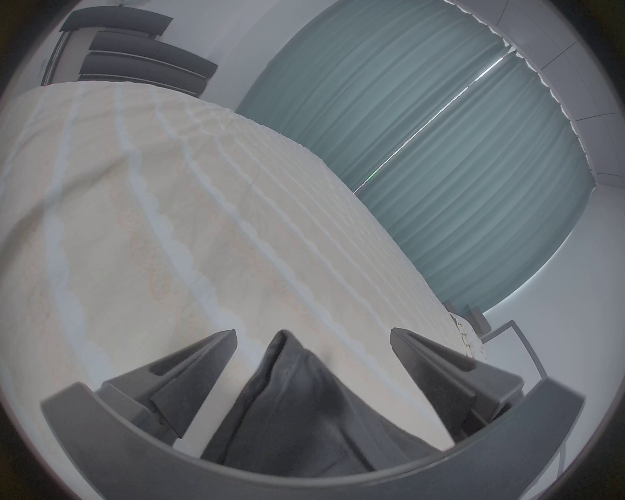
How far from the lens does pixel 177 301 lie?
8.2 centimetres

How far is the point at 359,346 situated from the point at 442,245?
4.773 feet

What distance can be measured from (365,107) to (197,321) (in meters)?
1.65

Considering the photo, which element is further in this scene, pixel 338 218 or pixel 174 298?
pixel 338 218

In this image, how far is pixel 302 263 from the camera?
192mm

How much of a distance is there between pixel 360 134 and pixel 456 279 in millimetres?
1490

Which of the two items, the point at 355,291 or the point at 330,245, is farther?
the point at 330,245

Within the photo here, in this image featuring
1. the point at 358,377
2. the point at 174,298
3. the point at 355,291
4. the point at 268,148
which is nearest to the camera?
the point at 174,298

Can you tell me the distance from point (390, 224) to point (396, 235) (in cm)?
10.5

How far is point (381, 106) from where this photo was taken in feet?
3.41

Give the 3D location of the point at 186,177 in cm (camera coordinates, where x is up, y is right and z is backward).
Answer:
(7.5, -13.0, -14.2)

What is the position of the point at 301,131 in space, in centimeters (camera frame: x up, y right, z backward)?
(109.0, -9.7, -135.6)

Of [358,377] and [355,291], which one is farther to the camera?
[355,291]

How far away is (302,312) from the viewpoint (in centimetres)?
14.6

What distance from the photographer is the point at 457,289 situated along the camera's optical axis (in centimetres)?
121.9

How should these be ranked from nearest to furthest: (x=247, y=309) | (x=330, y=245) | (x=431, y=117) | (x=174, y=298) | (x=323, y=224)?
(x=174, y=298), (x=247, y=309), (x=330, y=245), (x=323, y=224), (x=431, y=117)

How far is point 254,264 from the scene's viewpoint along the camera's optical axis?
0.14 metres

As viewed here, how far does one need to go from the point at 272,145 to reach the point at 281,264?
1.494ft

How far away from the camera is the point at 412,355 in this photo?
0.212 ft

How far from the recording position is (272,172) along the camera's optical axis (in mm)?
312

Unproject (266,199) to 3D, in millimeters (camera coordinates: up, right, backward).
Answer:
(70, -63, -228)

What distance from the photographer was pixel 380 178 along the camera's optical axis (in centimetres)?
123.9

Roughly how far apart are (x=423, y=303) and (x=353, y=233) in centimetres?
41.6
